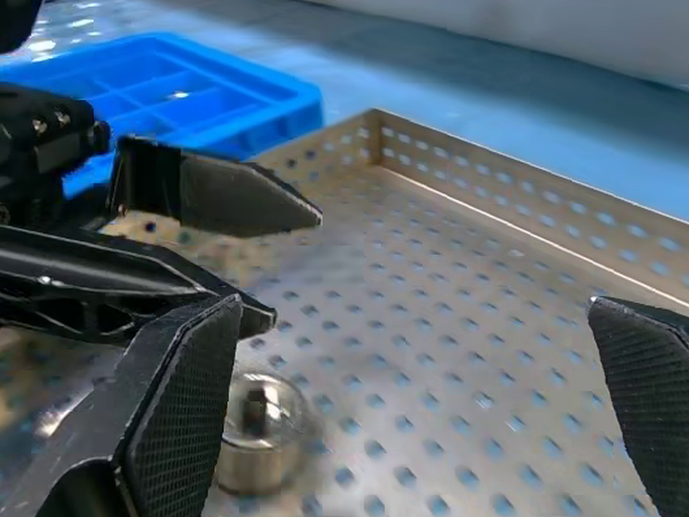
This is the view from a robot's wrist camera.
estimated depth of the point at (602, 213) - 24.4 cm
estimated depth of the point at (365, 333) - 22.8 cm
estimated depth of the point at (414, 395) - 19.9 cm
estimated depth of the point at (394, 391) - 20.2 cm
